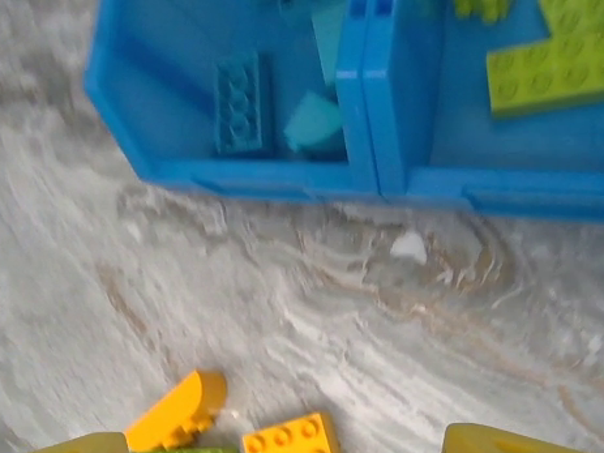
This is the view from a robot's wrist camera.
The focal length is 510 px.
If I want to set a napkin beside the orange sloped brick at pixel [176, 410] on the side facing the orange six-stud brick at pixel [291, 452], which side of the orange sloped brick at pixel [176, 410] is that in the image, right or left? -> right
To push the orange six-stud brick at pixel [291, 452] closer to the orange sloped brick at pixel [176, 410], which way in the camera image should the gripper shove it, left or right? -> left
